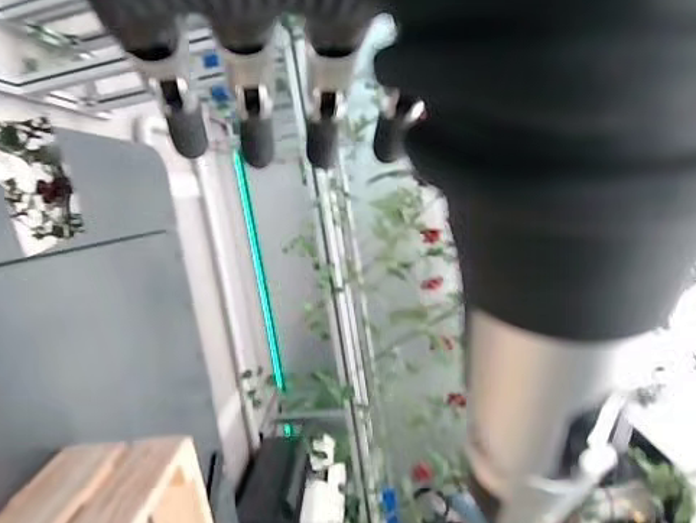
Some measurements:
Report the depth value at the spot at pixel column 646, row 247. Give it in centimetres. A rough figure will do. The camera is 7 cm from the spot at pixel column 646, row 247.
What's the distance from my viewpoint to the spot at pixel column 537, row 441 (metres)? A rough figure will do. I'd estimate 0.10 m.
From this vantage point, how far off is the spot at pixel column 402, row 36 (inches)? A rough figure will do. Somewhere near 3 in.
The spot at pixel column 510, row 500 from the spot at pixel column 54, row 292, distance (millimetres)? Roughly 485 mm in a straight line.
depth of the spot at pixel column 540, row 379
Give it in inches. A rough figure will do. 3 in.
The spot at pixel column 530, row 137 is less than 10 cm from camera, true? yes
